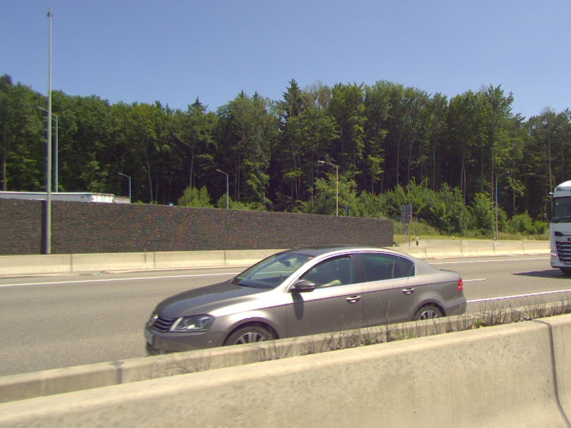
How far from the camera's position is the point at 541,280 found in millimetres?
14091

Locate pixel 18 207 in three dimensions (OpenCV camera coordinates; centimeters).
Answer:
(-1302, -30, 2282)

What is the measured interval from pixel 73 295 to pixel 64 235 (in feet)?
42.3

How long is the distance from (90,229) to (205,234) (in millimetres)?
6351

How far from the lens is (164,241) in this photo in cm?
2625

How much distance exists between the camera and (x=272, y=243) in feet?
99.8

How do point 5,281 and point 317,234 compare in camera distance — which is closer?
point 5,281

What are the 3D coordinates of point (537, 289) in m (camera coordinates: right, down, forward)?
(6.87, 1.99, 11.77)

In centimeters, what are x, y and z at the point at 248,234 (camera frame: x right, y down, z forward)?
(-234, 130, 2930)

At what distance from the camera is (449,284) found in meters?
6.40

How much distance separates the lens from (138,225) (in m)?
25.4

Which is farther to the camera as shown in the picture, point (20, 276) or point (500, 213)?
point (500, 213)

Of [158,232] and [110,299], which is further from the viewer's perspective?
[158,232]

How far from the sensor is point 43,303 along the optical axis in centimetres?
1105

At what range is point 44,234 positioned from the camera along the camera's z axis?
75.4 ft

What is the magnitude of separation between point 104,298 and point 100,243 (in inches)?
547

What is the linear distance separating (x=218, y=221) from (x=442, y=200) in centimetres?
4709

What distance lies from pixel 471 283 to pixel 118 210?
2178cm

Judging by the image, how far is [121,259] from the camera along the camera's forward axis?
21.3 m

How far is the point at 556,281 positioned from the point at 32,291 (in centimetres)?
1590

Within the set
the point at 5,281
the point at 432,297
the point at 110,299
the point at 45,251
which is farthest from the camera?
the point at 45,251

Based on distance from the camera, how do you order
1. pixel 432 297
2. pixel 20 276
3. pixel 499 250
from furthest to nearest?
pixel 499 250
pixel 20 276
pixel 432 297

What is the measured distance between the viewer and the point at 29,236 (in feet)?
75.5
